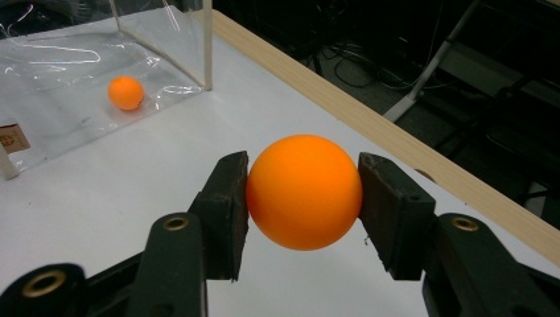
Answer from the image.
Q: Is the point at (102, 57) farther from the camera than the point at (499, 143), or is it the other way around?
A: point at (499, 143)
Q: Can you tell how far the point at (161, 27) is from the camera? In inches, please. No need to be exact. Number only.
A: 19
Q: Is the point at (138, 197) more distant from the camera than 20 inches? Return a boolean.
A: False
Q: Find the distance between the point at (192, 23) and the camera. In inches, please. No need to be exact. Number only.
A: 17
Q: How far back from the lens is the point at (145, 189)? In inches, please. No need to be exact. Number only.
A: 12
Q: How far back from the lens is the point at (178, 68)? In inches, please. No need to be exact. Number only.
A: 17
